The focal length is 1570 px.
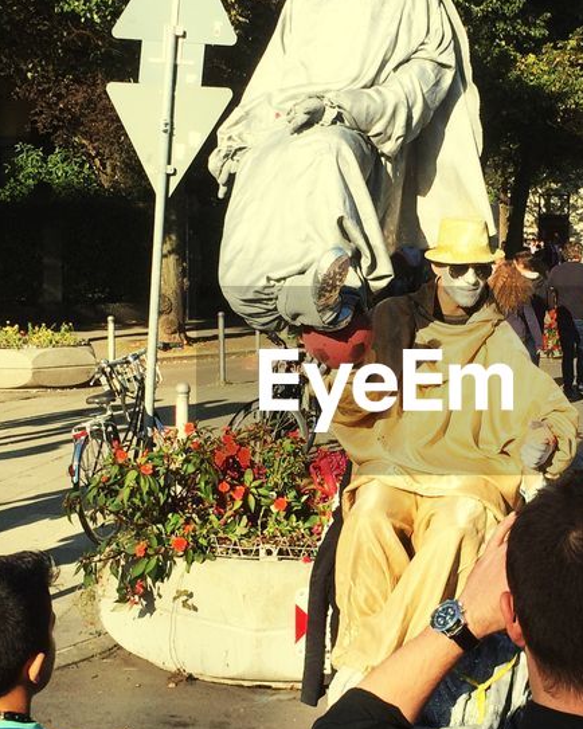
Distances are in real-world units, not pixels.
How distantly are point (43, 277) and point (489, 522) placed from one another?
26.6 metres

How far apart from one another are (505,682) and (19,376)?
16.3m

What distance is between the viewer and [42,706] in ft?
24.3

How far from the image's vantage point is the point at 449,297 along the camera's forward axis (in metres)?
5.42

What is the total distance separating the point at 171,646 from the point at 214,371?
14982mm

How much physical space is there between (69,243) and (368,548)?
27.1 m

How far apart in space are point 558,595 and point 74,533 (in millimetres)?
8780

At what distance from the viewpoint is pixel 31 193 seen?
32.0m

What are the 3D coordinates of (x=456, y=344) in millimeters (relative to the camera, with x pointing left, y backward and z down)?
(-553, -5252, -68)

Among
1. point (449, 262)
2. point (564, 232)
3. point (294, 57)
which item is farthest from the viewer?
point (564, 232)

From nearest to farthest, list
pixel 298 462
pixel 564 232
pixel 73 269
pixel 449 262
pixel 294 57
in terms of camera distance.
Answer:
1. pixel 449 262
2. pixel 294 57
3. pixel 298 462
4. pixel 564 232
5. pixel 73 269

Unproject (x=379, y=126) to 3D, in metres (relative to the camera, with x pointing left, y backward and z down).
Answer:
(-0.36, -6.45, -0.98)

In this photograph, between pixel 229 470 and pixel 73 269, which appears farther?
pixel 73 269

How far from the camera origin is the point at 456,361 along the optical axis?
5.23 metres

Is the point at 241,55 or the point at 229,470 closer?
the point at 229,470

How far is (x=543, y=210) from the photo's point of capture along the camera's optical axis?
59.9m

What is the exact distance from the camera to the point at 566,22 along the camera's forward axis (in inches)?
1406

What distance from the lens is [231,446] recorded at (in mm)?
7979

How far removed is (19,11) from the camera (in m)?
22.7

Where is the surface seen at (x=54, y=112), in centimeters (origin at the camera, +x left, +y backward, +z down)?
(424, -2862, -453)

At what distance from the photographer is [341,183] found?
19.8ft

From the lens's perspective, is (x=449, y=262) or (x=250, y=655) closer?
(x=449, y=262)

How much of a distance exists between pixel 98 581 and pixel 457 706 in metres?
3.69
